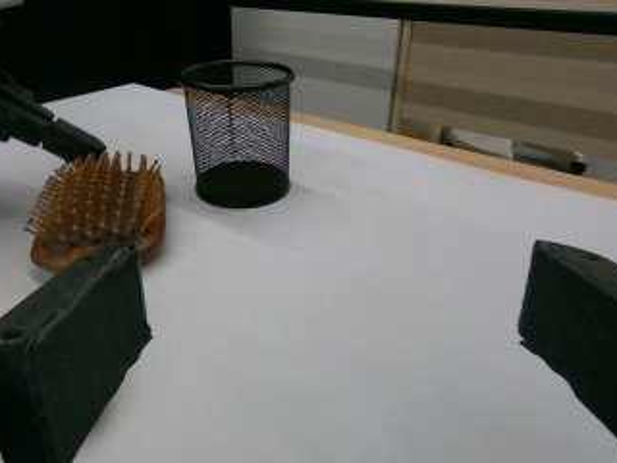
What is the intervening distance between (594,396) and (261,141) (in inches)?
10.77

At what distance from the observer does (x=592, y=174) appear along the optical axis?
6.093 ft

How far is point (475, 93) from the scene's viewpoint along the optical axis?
1368mm

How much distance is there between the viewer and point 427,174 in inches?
16.02

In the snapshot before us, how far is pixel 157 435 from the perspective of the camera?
173 millimetres

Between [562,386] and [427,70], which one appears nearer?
[562,386]

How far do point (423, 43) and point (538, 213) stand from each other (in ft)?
3.961

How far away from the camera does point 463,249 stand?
30.0 centimetres

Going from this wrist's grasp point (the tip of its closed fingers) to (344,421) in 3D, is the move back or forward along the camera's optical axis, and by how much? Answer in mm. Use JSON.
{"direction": "forward", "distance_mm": 70}

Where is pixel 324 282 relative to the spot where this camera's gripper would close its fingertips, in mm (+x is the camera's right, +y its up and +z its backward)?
(5, -24, -151)

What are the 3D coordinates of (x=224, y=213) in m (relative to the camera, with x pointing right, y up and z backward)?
(-0.067, 0.015, -0.332)

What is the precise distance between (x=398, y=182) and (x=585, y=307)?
0.320m

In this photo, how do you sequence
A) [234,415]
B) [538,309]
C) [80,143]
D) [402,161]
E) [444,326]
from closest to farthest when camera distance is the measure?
[538,309] < [234,415] < [444,326] < [80,143] < [402,161]

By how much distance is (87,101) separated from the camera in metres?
0.584

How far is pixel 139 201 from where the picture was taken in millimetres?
282

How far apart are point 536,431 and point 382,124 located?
4.828 ft

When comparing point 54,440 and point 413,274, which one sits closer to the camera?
point 54,440

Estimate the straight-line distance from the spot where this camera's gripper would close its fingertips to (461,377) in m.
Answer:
0.131

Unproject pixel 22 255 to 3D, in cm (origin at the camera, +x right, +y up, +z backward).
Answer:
(-19.3, -1.6, -27.5)

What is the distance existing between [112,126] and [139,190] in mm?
257

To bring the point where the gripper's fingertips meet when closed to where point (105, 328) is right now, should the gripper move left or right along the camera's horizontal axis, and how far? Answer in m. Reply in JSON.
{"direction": "left", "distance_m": 0.043}

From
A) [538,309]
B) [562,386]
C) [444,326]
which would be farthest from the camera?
[444,326]

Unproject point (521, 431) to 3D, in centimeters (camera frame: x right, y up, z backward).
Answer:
(9.2, -8.6, -18.2)

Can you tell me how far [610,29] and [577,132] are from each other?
449mm

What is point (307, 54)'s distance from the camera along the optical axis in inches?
62.88

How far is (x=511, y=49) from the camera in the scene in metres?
1.248

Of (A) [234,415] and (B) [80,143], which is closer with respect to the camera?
(A) [234,415]
